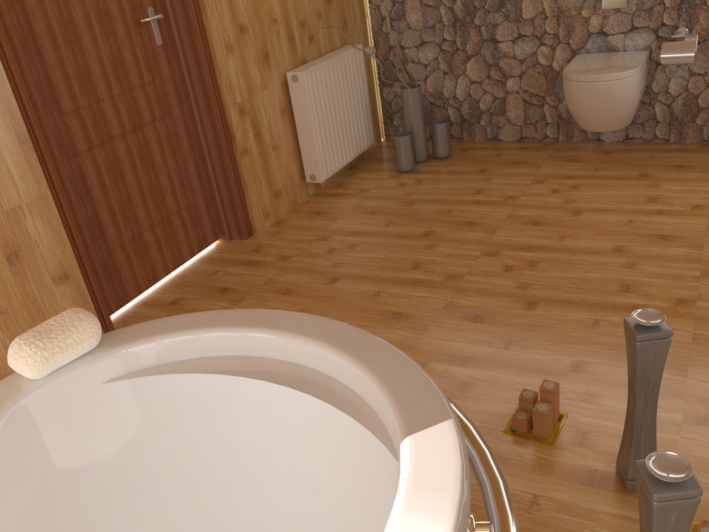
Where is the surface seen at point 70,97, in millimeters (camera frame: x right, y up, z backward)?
(-1078, 638, -2489)

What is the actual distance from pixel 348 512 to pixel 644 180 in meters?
2.67

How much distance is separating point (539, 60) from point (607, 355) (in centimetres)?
223

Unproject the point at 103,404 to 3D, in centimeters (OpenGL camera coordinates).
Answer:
(-46, -25, -121)

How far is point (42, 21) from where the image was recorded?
236cm

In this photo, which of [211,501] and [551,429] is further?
[551,429]

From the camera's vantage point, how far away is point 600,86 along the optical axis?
320 cm

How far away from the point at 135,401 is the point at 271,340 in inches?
11.7

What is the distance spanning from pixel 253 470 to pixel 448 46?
3270 mm

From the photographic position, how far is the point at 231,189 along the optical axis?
3194 millimetres

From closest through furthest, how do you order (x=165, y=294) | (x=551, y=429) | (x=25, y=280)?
(x=551, y=429), (x=25, y=280), (x=165, y=294)

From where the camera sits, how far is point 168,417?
1.26 meters

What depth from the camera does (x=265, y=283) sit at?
9.38 ft

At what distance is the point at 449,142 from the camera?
395 centimetres

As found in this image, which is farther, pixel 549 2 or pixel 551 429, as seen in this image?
pixel 549 2

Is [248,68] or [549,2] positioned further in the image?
[549,2]

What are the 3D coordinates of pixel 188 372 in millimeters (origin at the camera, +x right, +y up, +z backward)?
(-303, -193, -1193)

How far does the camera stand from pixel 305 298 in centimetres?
269

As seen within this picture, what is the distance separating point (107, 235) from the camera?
2708 mm

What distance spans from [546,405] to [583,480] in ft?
0.70

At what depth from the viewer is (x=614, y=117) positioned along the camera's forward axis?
3.34 meters

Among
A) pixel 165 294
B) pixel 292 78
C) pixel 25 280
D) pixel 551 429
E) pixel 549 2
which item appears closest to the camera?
pixel 551 429

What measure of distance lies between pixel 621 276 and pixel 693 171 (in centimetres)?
115
